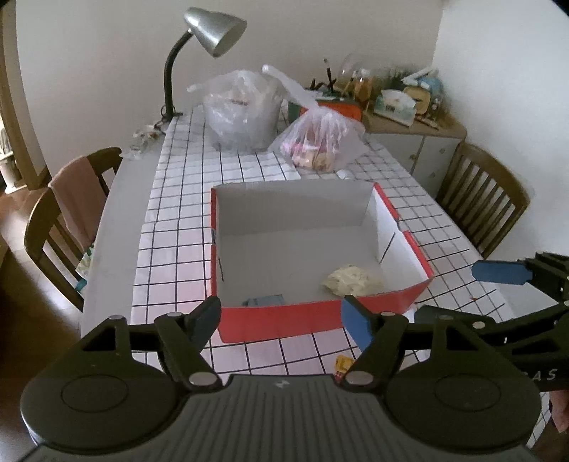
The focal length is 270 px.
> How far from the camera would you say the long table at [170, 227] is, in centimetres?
47.5 centimetres.
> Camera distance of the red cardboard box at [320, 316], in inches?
12.0 inches.
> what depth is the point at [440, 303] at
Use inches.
15.6 inches.
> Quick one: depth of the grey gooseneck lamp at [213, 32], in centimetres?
51.2 centimetres.
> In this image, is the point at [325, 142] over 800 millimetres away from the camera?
No.
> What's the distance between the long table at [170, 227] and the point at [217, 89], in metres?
0.394 metres.
